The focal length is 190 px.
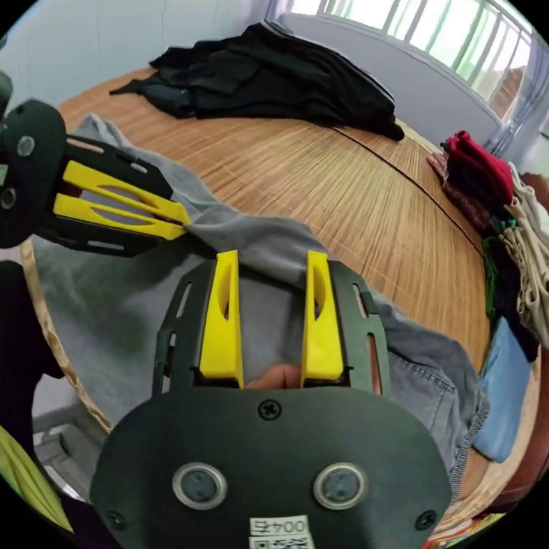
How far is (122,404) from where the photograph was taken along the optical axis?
0.114m

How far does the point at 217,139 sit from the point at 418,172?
60.4cm

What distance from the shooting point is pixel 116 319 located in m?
0.146

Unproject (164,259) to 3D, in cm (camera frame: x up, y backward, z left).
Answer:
(1.5, -18.1, 11.4)

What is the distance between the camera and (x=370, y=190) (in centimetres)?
33.2

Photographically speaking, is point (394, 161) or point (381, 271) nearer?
point (381, 271)

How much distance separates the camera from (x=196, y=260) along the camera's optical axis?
0.615 ft

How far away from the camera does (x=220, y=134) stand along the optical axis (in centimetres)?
31.6

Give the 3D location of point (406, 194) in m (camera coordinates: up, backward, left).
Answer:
(0.185, -0.372, -0.314)

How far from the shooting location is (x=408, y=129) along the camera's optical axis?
2.525ft

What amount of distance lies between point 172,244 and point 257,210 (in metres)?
0.117

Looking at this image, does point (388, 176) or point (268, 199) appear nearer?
point (268, 199)

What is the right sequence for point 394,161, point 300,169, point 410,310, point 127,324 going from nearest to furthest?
point 127,324 → point 410,310 → point 300,169 → point 394,161

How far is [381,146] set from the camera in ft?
1.555

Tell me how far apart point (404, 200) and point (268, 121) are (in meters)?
0.370

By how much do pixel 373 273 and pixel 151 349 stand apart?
0.273 m

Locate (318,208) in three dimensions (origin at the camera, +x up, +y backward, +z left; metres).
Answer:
(0.097, -0.274, -0.066)

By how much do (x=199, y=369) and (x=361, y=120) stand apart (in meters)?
0.729

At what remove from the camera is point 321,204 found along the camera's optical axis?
279 millimetres

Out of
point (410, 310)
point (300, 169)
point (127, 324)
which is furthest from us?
point (300, 169)

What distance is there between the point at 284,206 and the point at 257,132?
0.226 m

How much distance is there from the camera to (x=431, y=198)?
0.413 m

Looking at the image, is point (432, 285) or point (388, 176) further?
point (388, 176)
